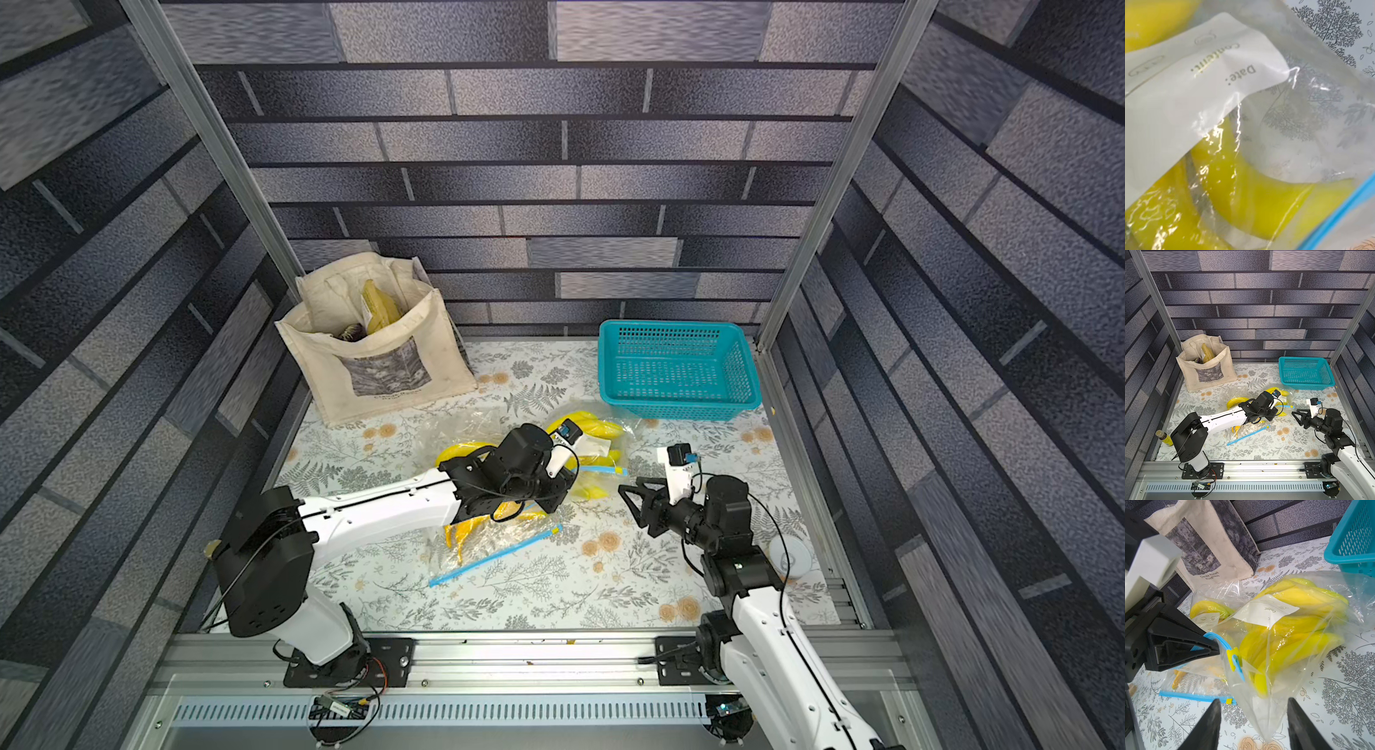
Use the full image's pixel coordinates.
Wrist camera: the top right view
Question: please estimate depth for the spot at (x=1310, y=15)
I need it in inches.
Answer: about 11.6 inches

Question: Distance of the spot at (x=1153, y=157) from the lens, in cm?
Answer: about 13.2 centimetres

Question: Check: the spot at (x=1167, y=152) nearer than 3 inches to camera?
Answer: no

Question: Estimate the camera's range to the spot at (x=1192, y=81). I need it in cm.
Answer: about 13.8 centimetres

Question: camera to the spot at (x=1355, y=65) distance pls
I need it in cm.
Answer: about 28.1 centimetres

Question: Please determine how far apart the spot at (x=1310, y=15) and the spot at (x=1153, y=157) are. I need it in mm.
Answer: about 225 millimetres

